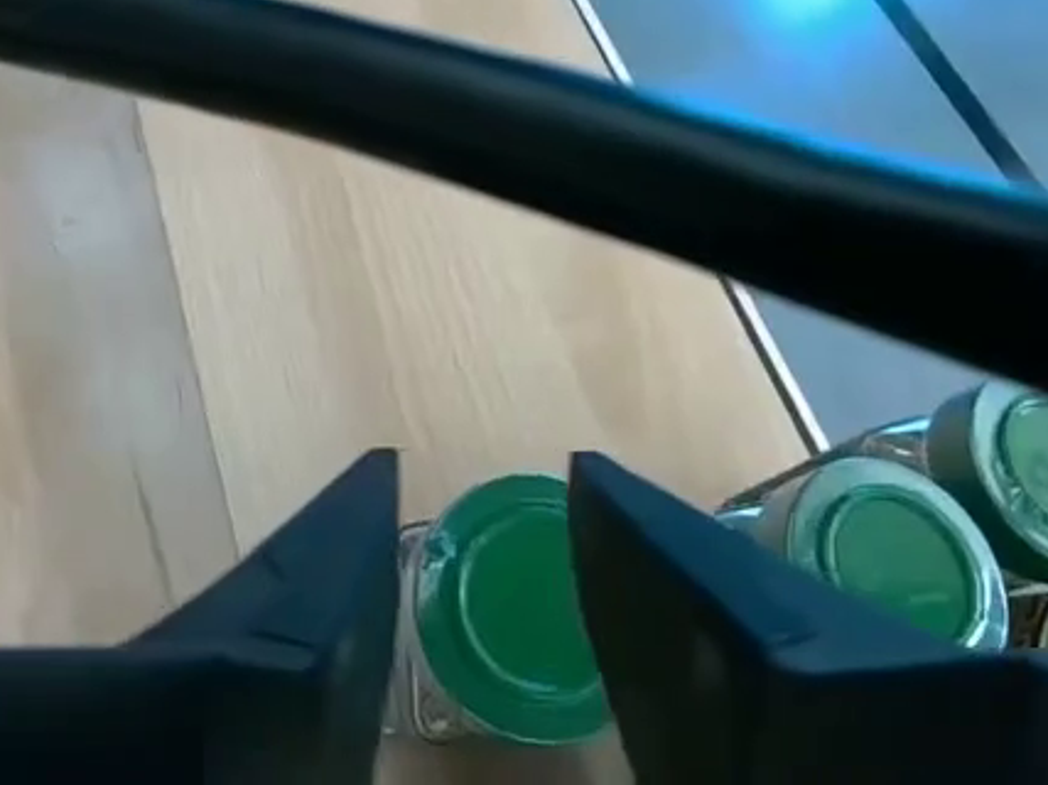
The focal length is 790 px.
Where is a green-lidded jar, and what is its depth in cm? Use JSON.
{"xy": [494, 663], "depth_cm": 13.0}
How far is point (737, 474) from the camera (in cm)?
27.1
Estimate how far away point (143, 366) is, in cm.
30.1
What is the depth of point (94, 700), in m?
0.03
